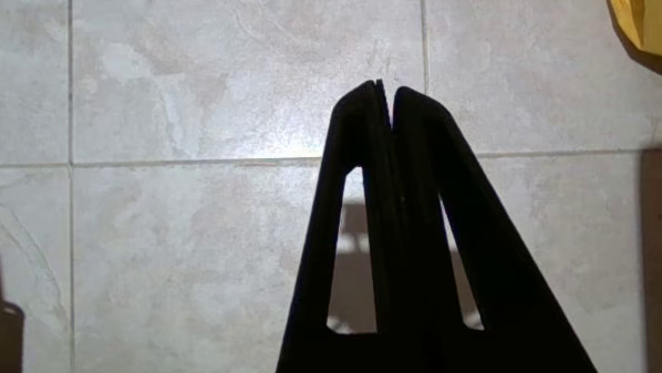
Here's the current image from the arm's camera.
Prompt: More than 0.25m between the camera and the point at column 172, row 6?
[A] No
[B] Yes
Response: B

